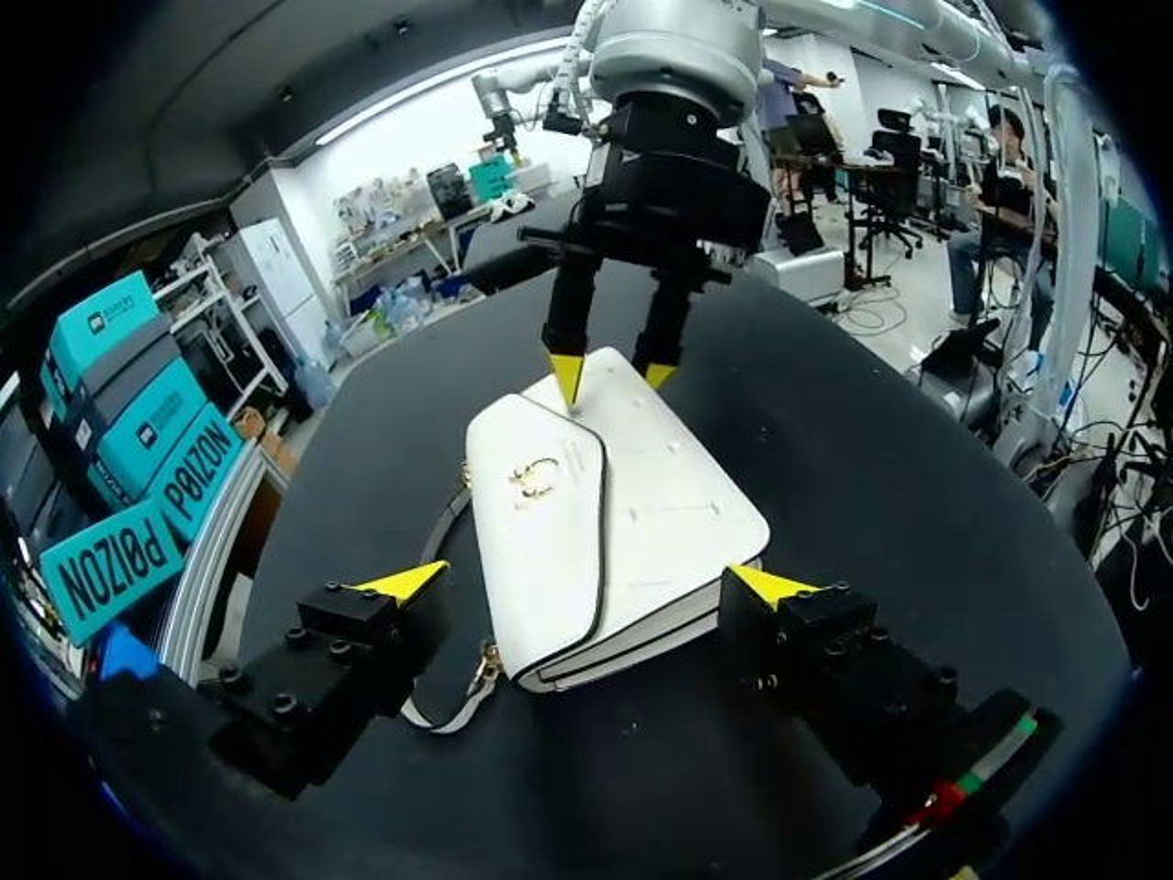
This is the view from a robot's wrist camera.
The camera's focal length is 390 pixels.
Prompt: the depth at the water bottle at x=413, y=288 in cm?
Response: 363.1 cm

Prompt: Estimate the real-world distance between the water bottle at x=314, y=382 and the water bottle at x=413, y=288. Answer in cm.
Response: 145.4 cm

